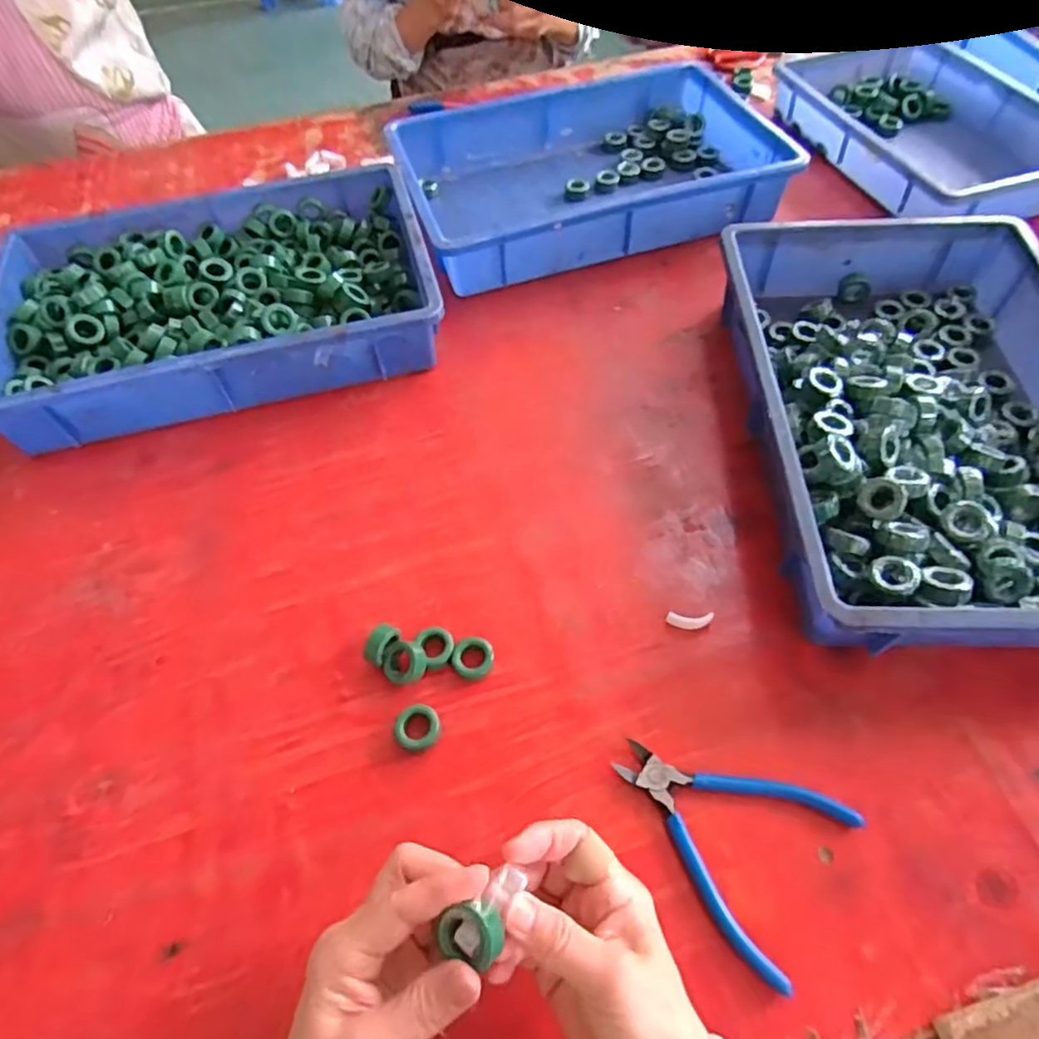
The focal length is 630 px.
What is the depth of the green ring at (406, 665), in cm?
46.6
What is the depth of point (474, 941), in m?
0.290
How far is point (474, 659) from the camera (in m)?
0.468
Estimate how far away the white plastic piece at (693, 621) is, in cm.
48.6
